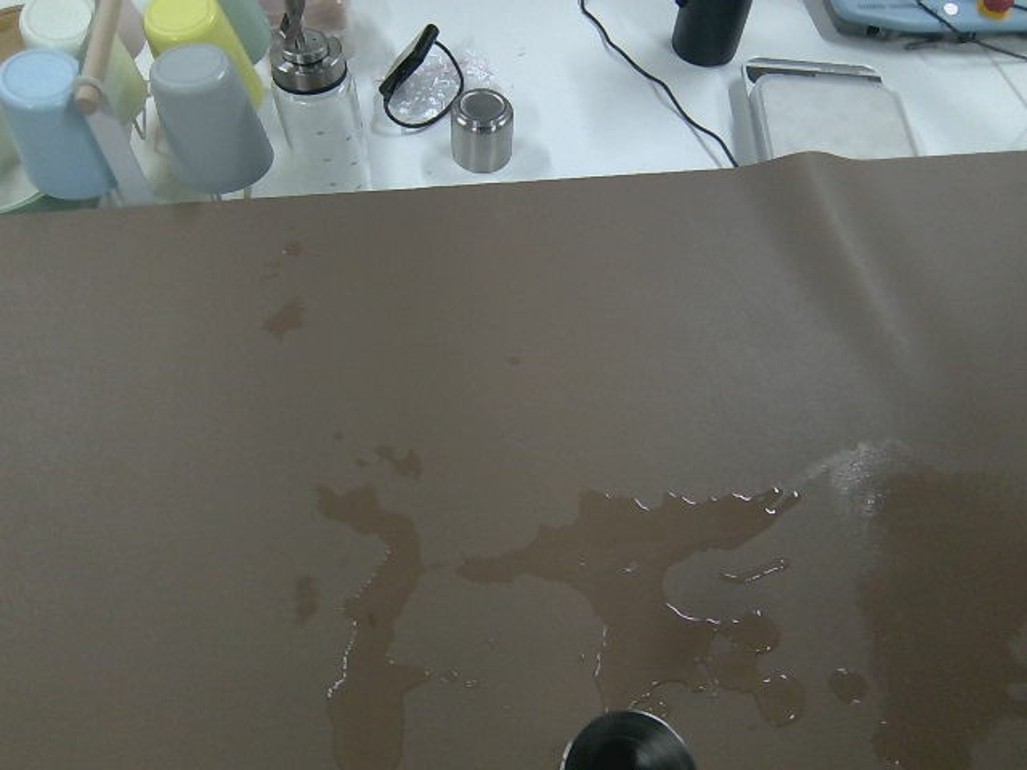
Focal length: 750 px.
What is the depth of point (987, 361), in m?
0.488
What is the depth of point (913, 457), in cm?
45.0
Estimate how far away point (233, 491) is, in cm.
42.0
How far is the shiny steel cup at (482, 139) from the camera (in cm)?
65.1
